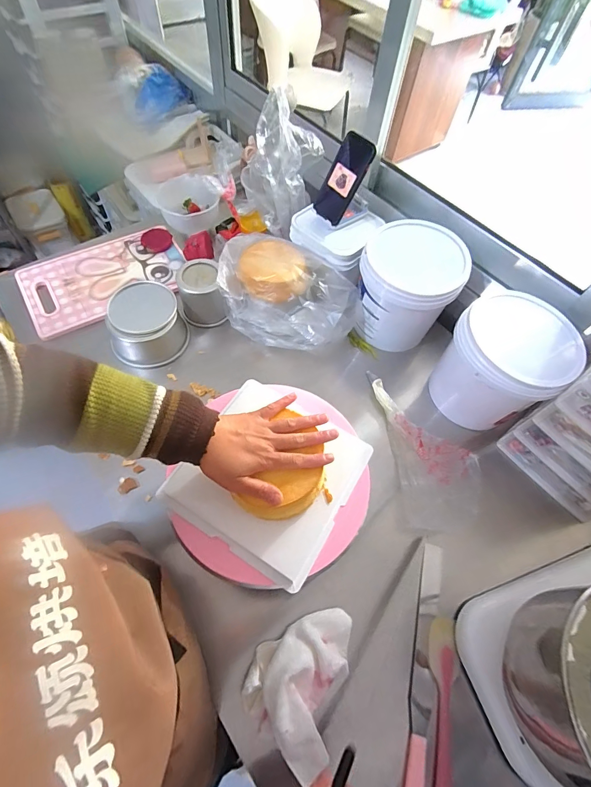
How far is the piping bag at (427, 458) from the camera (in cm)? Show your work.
Endpoints: (380, 379), (419, 533)
Actual size: about 30.1 cm
Size in pixels = sqrt((419 - 380)^2 + (533 - 379)^2) = 159 px
Focal length: about 360 px
Depth = focal length * actual size / size in pixels = 360 * 30.1 / 159 = 68.2 cm
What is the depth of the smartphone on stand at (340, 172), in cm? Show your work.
Endpoints: (365, 137), (322, 217)
Actual size: about 18.4 cm
Size in pixels = sqrt((365 - 322)^2 + (217 - 137)^2) = 91 px
Depth = focal length * actual size / size in pixels = 360 * 18.4 / 91 = 72.8 cm
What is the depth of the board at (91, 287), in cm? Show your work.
Endpoints: (26, 307), (181, 249)
Actual size: about 38.6 cm
Size in pixels = sqrt((181 - 26)^2 + (307 - 249)^2) = 165 px
Depth = focal length * actual size / size in pixels = 360 * 38.6 / 165 = 84.2 cm
